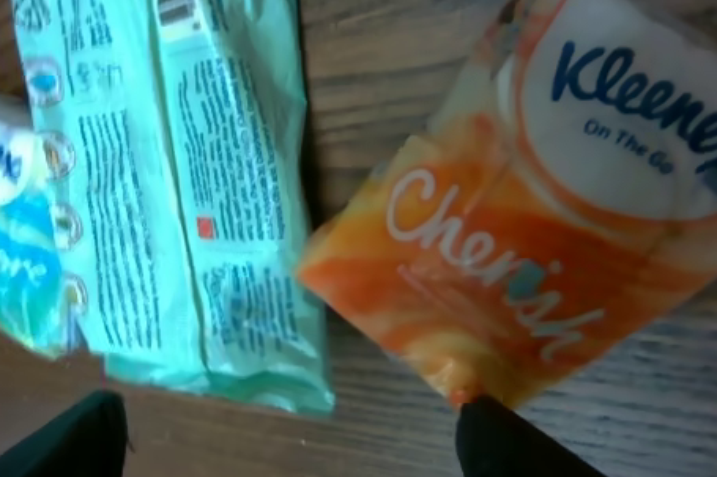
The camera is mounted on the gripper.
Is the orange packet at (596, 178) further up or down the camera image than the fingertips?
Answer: The orange packet at (596, 178) is further up in the camera image.
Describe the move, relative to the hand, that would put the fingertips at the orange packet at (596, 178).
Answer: Roughly 4.7 centimeters to the right, 4.6 centimeters up and 0.4 centimeters forward.
